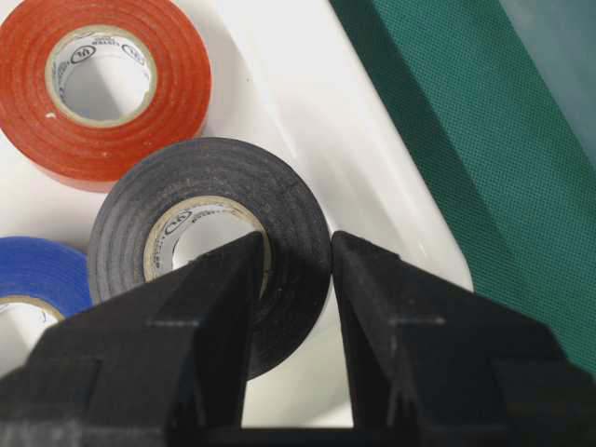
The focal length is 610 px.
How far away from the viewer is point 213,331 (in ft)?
0.33

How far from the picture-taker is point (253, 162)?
0.511ft

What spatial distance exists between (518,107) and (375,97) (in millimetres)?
84

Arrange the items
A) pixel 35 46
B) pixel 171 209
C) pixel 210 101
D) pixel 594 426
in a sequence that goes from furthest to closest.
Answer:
1. pixel 210 101
2. pixel 35 46
3. pixel 171 209
4. pixel 594 426

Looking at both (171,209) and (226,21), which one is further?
(226,21)

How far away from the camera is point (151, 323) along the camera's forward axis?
9.0 centimetres

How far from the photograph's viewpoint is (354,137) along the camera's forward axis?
8.03 inches

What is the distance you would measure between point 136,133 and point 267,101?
0.05m

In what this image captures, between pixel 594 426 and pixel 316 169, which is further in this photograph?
pixel 316 169

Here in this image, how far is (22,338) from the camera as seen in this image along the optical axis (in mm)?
205

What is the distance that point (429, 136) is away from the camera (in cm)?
24.2

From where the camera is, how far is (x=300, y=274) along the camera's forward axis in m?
0.15

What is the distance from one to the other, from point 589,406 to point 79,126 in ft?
0.58

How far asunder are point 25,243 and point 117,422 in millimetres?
134

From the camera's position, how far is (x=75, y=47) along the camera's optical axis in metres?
0.21

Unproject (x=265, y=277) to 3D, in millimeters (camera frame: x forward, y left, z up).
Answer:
(153, 7, -12)

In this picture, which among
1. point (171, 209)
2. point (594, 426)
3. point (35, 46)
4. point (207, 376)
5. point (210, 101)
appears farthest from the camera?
point (210, 101)

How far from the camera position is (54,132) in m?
0.20

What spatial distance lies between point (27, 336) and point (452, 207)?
163 mm

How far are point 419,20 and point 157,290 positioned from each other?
188 millimetres

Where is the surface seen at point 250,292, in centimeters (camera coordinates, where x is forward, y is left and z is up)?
(13.4, 1.0, -1.3)

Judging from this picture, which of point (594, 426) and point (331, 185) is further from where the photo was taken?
point (331, 185)

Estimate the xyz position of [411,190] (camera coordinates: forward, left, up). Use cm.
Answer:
(19.4, -3.8, 1.3)
